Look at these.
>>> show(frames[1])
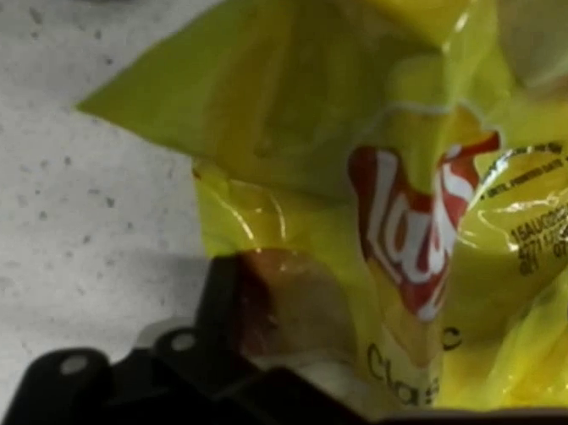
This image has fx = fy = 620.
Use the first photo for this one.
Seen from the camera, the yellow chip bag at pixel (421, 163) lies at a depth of 12 cm.
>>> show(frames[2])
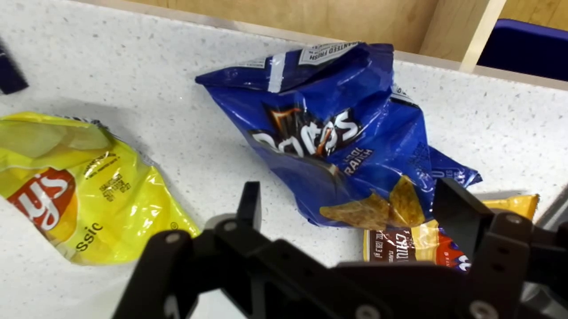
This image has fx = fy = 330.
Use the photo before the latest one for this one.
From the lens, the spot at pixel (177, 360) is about 11 cm away.
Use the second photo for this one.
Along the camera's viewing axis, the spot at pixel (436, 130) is 23 cm out.
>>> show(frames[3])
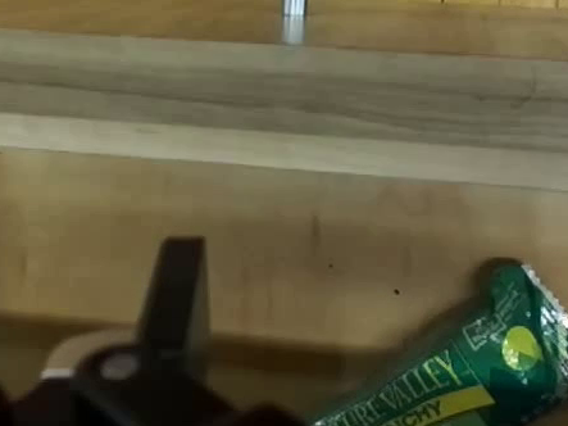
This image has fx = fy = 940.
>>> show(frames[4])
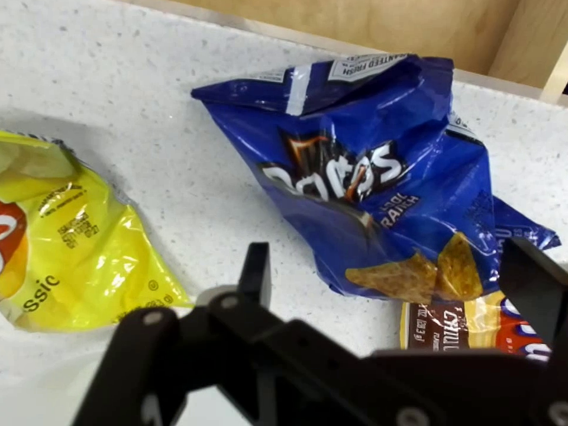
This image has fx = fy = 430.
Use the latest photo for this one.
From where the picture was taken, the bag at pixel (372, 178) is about 19 cm away.
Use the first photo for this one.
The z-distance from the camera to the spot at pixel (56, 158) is 17 cm.
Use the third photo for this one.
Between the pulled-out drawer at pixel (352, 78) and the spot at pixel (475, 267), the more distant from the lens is the spot at pixel (475, 267).
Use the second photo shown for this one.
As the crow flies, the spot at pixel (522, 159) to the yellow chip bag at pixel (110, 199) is 30 cm.
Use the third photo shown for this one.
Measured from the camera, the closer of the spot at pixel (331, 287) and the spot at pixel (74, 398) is the spot at pixel (74, 398).
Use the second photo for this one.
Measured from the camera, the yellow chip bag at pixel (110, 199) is 22 cm away.
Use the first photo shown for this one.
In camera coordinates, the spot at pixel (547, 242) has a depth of 15 cm.
